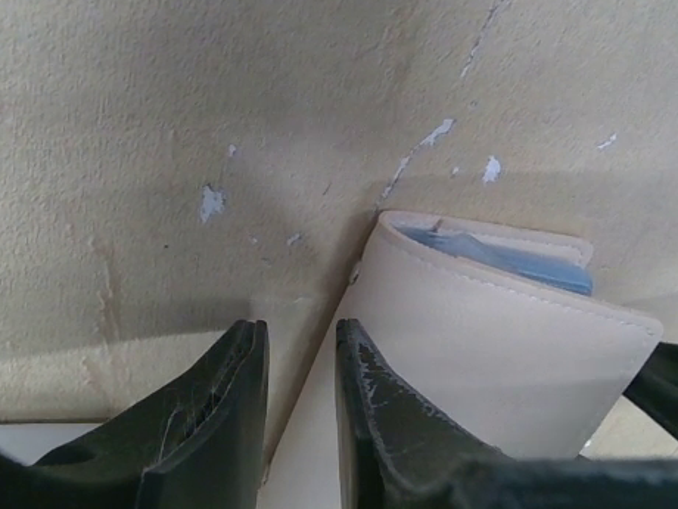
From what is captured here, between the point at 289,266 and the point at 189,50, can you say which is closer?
the point at 189,50

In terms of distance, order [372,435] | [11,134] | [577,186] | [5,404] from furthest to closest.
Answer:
[577,186] → [5,404] → [11,134] → [372,435]

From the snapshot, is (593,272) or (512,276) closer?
(512,276)

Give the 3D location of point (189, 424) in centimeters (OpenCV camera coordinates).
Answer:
(-2.0, 2.2, 8.4)

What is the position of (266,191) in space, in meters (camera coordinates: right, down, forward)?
(-0.016, -0.014, 0.136)

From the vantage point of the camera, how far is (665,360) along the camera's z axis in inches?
7.02

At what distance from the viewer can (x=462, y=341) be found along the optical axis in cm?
14.9

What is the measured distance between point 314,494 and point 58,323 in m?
0.083

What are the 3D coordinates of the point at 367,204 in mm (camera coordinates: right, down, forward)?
(7, -12, 149)

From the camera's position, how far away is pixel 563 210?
178mm

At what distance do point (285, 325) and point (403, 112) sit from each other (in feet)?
0.200

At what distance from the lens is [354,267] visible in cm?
15.9

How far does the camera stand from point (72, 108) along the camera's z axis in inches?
4.35

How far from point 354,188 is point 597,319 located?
0.065 metres

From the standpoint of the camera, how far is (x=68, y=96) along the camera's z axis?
10.9 cm

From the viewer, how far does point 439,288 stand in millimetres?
143

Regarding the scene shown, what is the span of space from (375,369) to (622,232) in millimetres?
122

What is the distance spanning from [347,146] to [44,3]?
0.065m

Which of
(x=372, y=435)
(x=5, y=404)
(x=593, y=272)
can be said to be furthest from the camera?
(x=593, y=272)

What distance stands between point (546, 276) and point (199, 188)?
9.5 cm

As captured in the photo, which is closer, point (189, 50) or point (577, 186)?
point (189, 50)

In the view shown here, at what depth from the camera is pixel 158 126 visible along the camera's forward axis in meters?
0.119

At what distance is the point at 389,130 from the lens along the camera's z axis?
14.0cm
